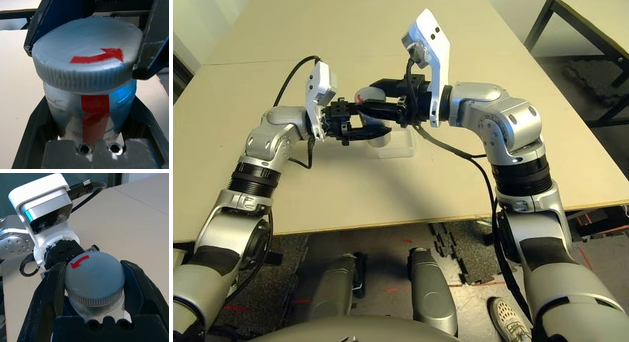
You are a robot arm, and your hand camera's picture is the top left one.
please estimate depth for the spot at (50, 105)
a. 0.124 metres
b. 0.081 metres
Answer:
b. 0.081 metres
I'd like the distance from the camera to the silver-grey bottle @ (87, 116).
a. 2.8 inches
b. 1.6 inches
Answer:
a. 2.8 inches
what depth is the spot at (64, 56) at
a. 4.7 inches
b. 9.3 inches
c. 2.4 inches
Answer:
c. 2.4 inches
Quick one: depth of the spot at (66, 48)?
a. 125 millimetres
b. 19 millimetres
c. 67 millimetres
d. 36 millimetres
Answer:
c. 67 millimetres
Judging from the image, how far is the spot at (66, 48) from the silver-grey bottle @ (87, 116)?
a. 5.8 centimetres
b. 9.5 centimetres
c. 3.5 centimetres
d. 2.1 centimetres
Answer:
c. 3.5 centimetres
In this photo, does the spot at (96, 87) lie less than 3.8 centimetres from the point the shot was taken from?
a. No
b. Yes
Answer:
a. No
